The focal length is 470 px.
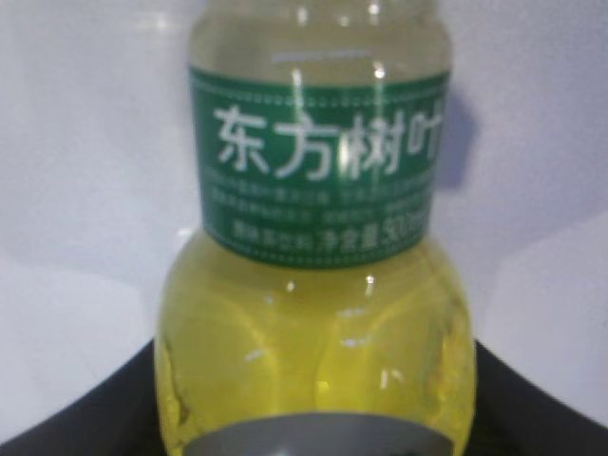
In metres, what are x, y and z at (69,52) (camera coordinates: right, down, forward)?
(-0.050, -0.034, 0.101)

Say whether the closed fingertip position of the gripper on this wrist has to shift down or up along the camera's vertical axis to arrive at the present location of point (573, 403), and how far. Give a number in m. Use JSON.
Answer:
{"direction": "down", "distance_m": 0.032}

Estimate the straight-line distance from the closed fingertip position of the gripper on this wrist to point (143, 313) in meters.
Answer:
0.052

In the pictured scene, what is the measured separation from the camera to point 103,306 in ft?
0.444

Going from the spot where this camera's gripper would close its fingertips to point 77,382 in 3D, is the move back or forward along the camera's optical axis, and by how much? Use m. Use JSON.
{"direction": "forward", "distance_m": 0.030}

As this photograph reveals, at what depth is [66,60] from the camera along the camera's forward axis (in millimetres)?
102

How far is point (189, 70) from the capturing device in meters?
0.106

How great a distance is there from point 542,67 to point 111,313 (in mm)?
129

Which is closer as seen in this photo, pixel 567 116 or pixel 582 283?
pixel 567 116

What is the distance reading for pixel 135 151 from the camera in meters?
0.112

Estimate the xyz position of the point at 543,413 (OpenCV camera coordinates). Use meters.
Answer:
(0.036, 0.031, 0.072)

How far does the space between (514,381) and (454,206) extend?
0.164 feet

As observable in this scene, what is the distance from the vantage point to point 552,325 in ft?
0.463

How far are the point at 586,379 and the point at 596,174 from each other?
2.96 inches

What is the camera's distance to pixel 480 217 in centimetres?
12.3

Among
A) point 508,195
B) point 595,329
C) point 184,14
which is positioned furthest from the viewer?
point 595,329

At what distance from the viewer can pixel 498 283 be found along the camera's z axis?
133 millimetres

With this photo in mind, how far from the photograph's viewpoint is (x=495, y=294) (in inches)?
5.32

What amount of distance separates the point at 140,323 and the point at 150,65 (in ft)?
0.249

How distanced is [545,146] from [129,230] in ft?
0.349

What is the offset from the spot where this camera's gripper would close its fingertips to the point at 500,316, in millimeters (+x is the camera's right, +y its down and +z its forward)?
(56, -1, 19)

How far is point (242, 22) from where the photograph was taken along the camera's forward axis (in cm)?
10.5

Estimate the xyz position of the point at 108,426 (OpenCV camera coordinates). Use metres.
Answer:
(-0.028, 0.031, 0.068)

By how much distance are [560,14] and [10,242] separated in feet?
0.469

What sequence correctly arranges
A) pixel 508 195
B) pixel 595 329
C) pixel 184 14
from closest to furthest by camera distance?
pixel 184 14
pixel 508 195
pixel 595 329
